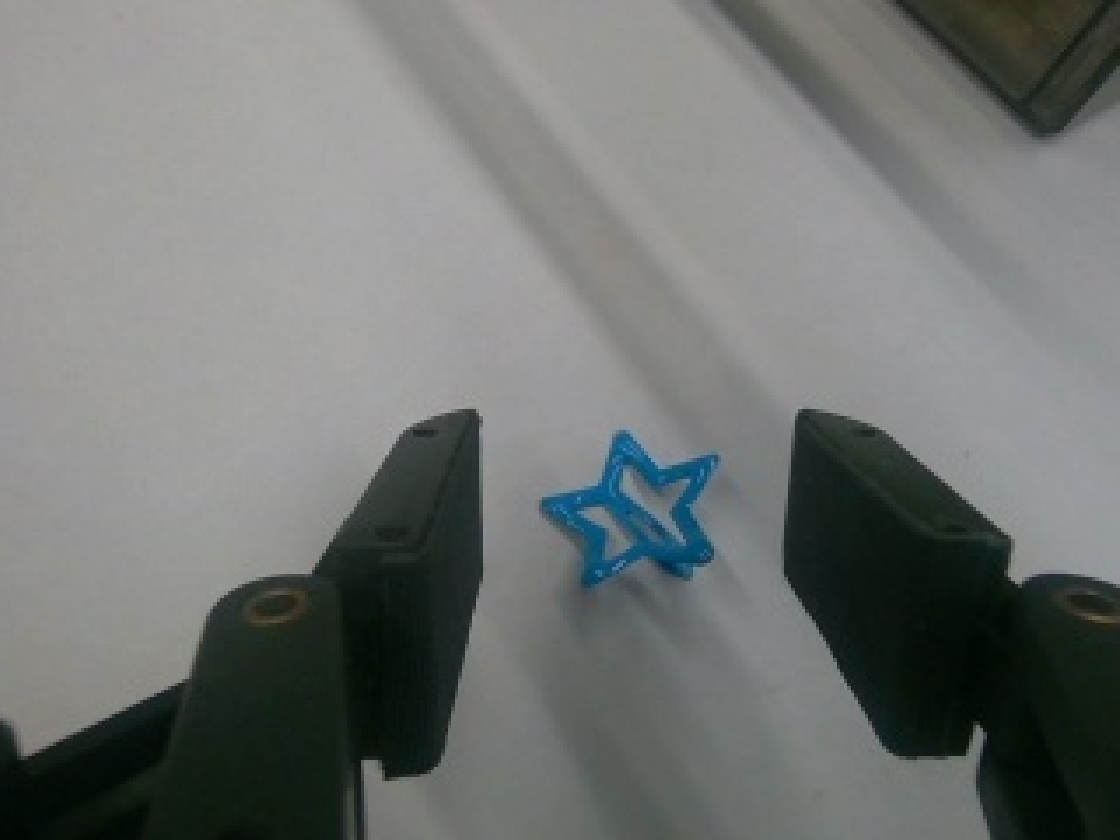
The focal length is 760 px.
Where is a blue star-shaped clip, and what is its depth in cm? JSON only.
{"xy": [684, 551], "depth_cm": 12.8}
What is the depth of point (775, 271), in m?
0.153
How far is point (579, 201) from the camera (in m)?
0.157
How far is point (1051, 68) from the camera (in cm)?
15.8
